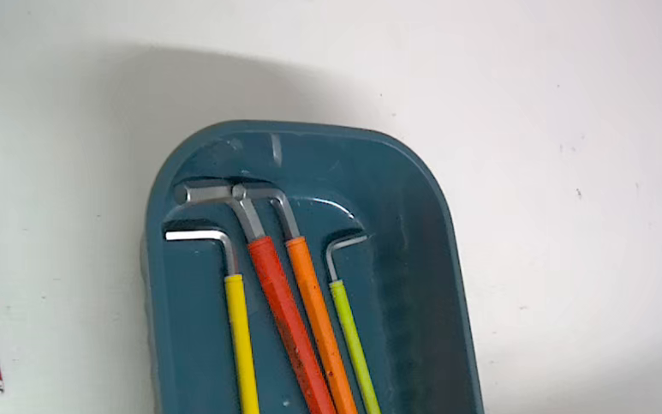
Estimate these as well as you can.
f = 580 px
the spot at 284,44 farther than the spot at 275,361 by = 6.4 centimetres.
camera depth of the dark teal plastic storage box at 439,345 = 31.9 centimetres.
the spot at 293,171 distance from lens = 32.3 centimetres.
